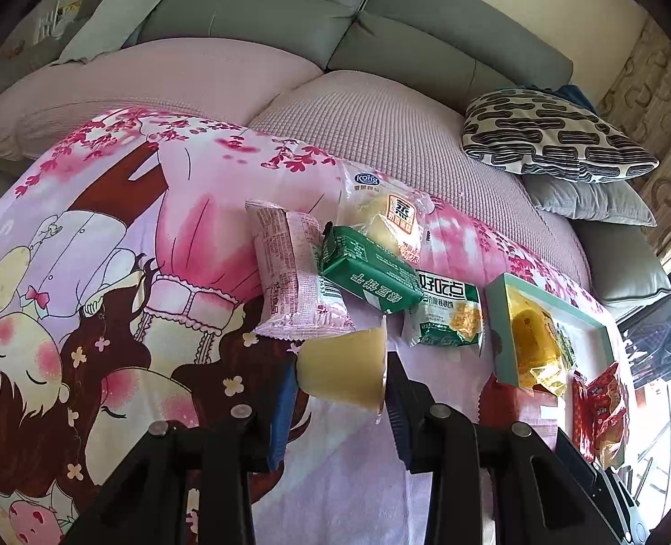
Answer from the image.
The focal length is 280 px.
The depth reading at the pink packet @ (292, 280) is 15.7 centimeters.
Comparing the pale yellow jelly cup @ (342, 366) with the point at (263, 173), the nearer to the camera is the pale yellow jelly cup @ (342, 366).
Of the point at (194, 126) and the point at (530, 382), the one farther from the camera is the point at (194, 126).
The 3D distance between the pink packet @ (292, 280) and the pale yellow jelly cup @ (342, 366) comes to 6.9 centimeters.
